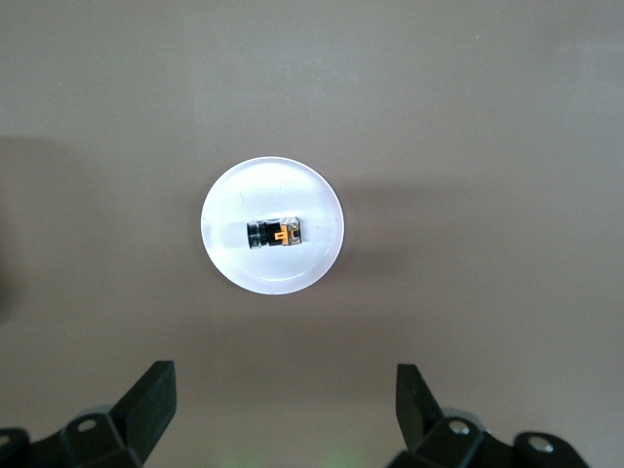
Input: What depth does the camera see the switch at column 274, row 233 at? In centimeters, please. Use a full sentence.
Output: The distance from the camera to the switch at column 274, row 233 is 48.0 centimeters.
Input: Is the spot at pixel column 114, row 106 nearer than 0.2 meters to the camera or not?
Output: nope
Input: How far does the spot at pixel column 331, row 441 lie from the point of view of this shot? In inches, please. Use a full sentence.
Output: The distance from the camera to the spot at pixel column 331, row 441 is 24.0 inches.
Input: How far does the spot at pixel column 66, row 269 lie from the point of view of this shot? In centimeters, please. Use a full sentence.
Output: From the lens, the spot at pixel column 66, row 269 is about 52.2 centimeters away.
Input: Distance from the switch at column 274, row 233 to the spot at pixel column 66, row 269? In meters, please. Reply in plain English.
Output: Straight-line distance, the spot at pixel column 66, row 269 to the switch at column 274, row 233: 0.302 meters.
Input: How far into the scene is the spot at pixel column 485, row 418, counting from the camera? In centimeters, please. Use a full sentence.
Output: The spot at pixel column 485, row 418 lies at roughly 60.2 centimeters from the camera.
